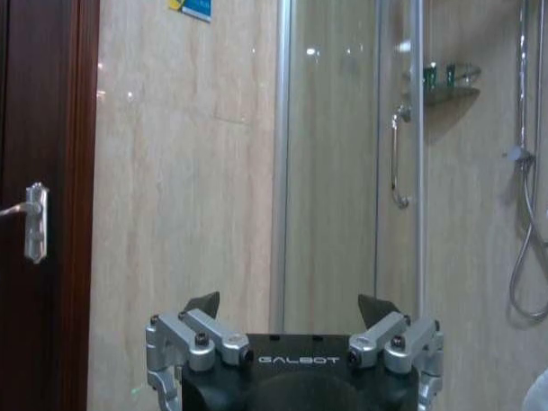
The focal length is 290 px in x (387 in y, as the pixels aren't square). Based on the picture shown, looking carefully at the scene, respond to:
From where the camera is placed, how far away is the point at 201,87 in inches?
33.64

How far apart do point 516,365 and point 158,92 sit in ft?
4.75

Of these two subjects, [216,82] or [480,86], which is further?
[480,86]

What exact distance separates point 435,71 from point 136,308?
1405 mm

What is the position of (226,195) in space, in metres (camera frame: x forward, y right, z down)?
(0.889, -0.143, -0.022)

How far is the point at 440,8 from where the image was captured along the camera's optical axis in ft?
4.69

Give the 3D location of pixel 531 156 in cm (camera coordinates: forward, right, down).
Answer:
(110.1, 97.7, -13.8)

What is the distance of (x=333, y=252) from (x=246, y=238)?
0.942 ft

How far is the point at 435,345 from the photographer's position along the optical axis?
0.489ft

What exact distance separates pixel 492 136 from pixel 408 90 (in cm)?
84.7

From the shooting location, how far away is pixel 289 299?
922mm

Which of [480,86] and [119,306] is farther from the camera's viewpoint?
[480,86]

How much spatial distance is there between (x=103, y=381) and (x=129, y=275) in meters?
0.20

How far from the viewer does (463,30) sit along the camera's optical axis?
1.33 m

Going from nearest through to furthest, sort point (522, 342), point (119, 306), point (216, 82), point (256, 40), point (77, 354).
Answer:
point (77, 354) → point (119, 306) → point (216, 82) → point (256, 40) → point (522, 342)

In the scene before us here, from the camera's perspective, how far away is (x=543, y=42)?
110.9cm

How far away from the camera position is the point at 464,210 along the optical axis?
1282 millimetres

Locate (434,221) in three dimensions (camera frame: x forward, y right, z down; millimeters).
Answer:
(1388, 765, 58)

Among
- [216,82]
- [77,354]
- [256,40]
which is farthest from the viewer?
[256,40]

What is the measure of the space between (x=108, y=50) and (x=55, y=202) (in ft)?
1.06

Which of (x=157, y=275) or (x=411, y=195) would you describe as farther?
(x=157, y=275)

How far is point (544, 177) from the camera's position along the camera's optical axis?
1078mm

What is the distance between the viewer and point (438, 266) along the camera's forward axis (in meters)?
1.35
